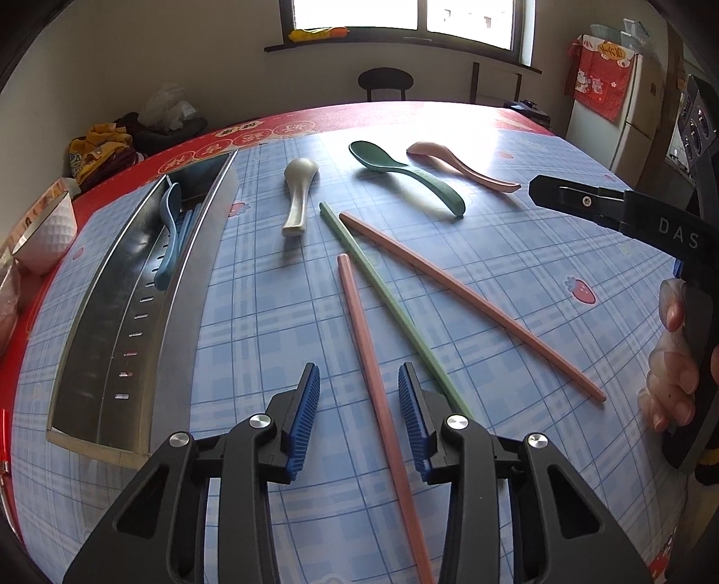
Which lies at the greater depth: the spot at pixel (x=255, y=393) or the spot at pixel (x=328, y=499)?
Answer:
spot at pixel (x=255, y=393)
Determine the distance from the spot at pixel (x=234, y=121) to the spot at pixel (x=175, y=394). Measure in cm. Just the number.
Answer:
127.9
Not the pixel distance, the real one: how far is the spot at pixel (x=328, y=499) from the spot at pixel (x=207, y=310)? Measure in cm. Just the number.
Answer:
13.2
